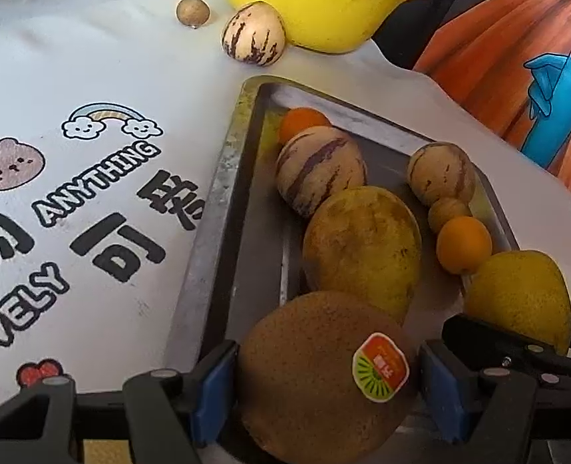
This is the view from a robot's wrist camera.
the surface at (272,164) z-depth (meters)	0.291
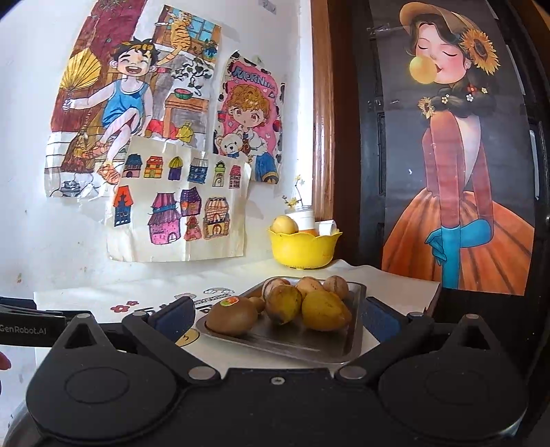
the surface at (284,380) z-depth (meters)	0.055
